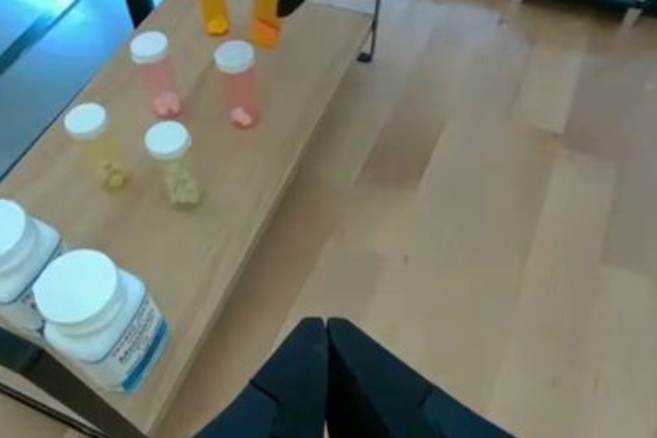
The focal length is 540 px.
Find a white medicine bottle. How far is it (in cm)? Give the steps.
Location: (107, 327)
Edges: (69, 355), (135, 277)
Size in pixels = √((135 - 69)² + (355 - 277)²) = 102 px
Physical size ≈ 4.7 cm
Depth = focal length × physical size / size in pixels = 540 × 4.7 / 102 = 24.9 cm
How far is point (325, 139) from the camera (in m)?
0.479
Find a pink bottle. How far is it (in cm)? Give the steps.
Location: (235, 55)
Edges: (233, 40), (241, 127)
Size in pixels = √((241 - 233)² + (127 - 40)²) = 87 px
Physical size ≈ 6.3 cm
Depth = focal length × physical size / size in pixels = 540 × 6.3 / 87 = 39.1 cm
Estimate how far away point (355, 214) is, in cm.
43.0
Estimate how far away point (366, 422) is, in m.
0.071
